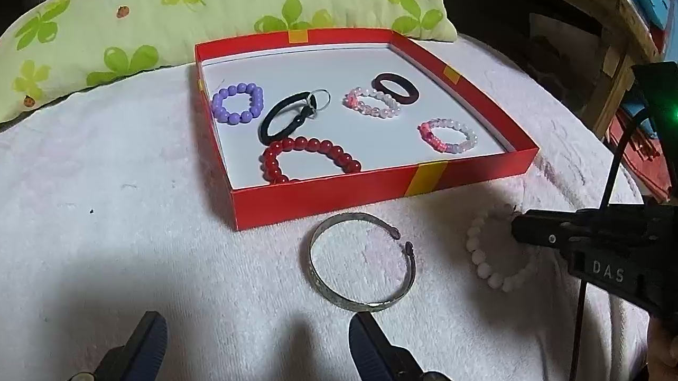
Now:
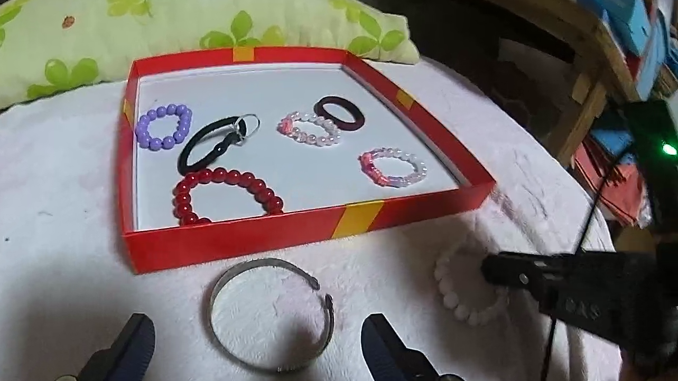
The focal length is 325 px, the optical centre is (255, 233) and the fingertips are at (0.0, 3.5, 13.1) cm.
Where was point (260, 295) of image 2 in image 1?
[350, 245]
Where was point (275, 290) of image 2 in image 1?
[361, 240]
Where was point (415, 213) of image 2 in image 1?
[472, 175]
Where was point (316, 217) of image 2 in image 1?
[393, 175]
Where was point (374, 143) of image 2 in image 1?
[429, 115]
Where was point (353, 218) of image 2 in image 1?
[422, 178]
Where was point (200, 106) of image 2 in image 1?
[268, 84]
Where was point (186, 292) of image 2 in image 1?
[284, 245]
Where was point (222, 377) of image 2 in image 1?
[324, 317]
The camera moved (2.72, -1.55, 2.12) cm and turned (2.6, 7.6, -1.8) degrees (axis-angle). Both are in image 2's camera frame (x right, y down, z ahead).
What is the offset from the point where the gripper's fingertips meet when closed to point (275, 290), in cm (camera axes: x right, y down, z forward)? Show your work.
Same point in image 1: (361, 240)
Lens distortion: too large to triangulate
Estimated depth ≈ 16.7 cm
Right of the camera = (x - centre x) · depth / focal length = (275 - 255) · 16.7 / 325 = 1.0 cm
Down from the camera = (y - centre y) · depth / focal length = (290 - 233) · 16.7 / 325 = 2.9 cm
From the fingertips = (right, down, depth) - fingertips = (1.0, 2.9, 16.7) - (0.0, 3.5, 13.1) = (1.0, -0.6, 3.6) cm
Between the fingers? no
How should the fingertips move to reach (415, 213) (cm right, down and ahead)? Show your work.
Same point in image 1: (472, 175)
Lens distortion: too large to triangulate
Estimated depth ≈ 19.5 cm
Right of the camera ≈ 10.5 cm
Down from the camera ≈ -1.3 cm
From the fingertips = (right, down, depth) - fingertips = (10.5, -1.3, 19.5) - (0.0, 3.5, 13.1) = (10.5, -4.8, 6.4) cm
Between the fingers? no
